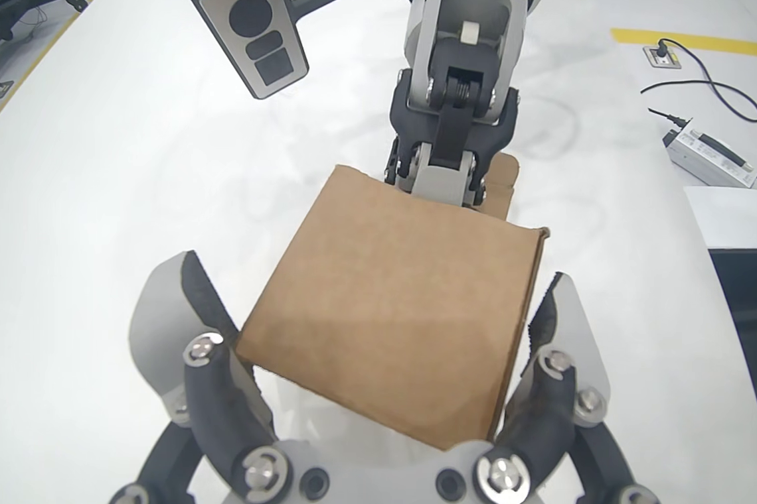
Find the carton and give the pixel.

(392, 317)

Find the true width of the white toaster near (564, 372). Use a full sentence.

I don't see any white toaster in this image.

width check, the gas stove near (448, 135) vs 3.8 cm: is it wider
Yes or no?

This image doesn't seem to have a gas stove in it.

